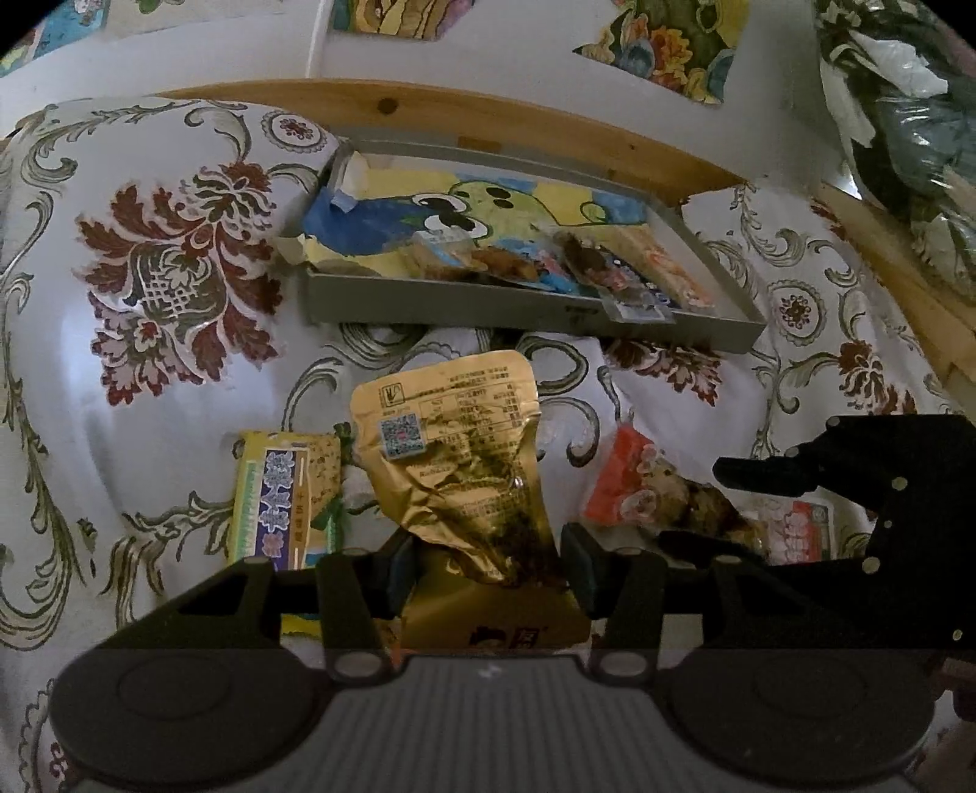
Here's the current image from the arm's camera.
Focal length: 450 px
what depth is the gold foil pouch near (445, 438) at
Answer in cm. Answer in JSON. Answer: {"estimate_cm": 14.3}
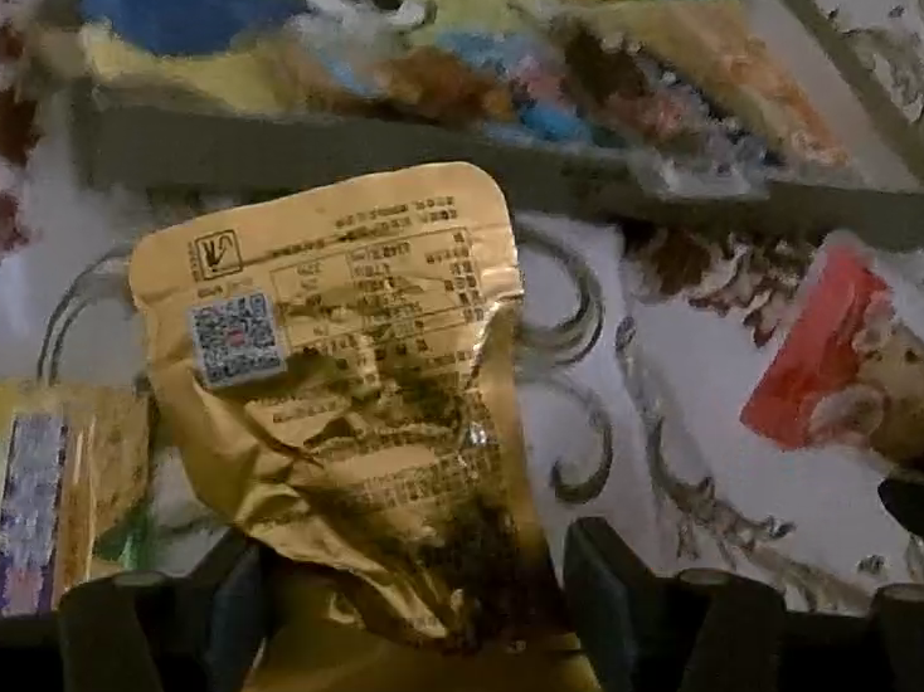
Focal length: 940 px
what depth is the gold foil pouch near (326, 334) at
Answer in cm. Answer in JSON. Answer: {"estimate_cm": 14.3}
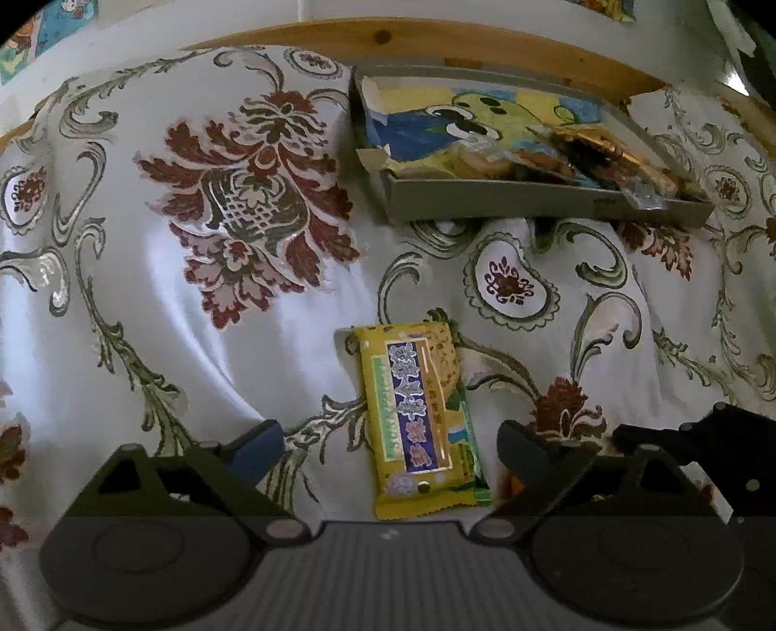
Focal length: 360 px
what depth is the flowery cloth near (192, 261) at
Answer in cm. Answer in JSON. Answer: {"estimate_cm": 16.9}
